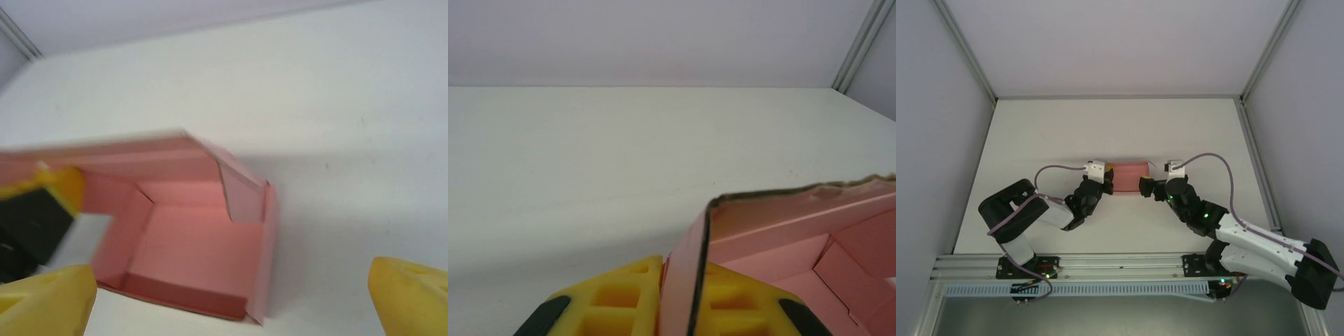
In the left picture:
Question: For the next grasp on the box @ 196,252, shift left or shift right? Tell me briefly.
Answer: Left, I think.

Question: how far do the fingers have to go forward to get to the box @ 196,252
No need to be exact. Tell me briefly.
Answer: Close to 134mm.

